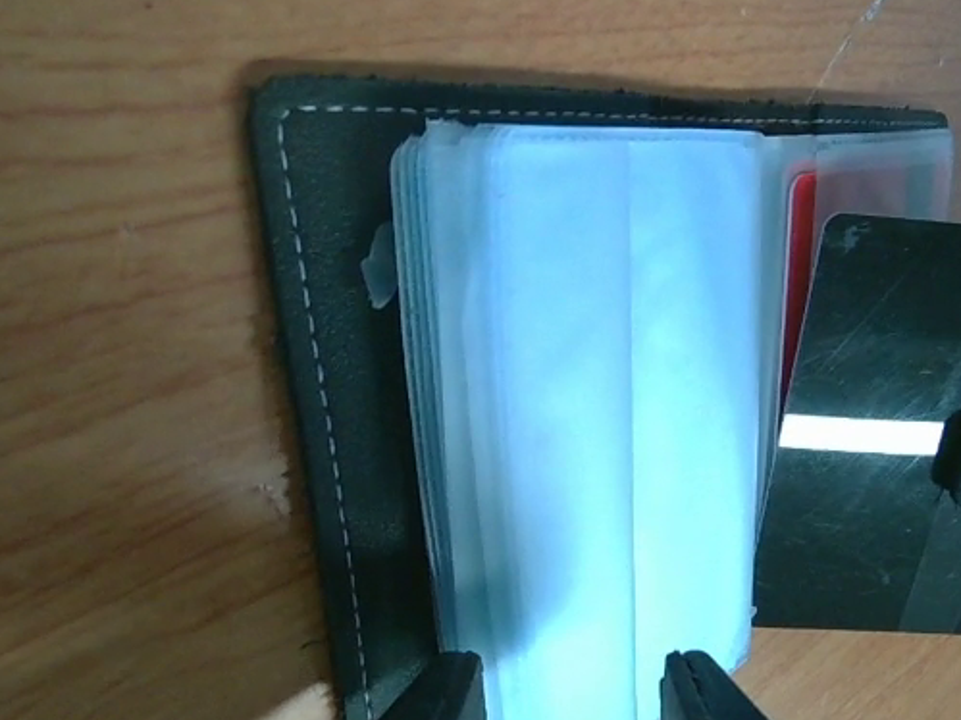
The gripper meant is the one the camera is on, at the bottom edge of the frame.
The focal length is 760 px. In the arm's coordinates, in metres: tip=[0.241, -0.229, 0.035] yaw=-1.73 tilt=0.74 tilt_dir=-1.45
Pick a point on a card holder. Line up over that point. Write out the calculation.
Card holder: at (324, 133)
Spot straight below the gripper: (518, 664)
Error right in the picture: about -0.017 m
Error up in the picture: about 0.068 m
Picture right, in the arm's axes = (cos(yaw), sin(yaw)) = (cos(-1.73), sin(-1.73)) = (-0.159, -0.987)
Picture up, in the arm's axes = (-sin(yaw), cos(yaw)) = (0.987, -0.159)
Move = error right * picture right + error up * picture up = -0.017 * (-0.159, -0.987) + 0.068 * (0.987, -0.159) = (0.070, 0.006) m
Target = tip + move = (0.241, -0.229) + (0.070, 0.006) = (0.311, -0.223) m
Distance to move = sqrt(0.070^2 + 0.006^2) = 0.070 m
Already lined up (within 0.02 m)? 0.070 >= 0.02, so no
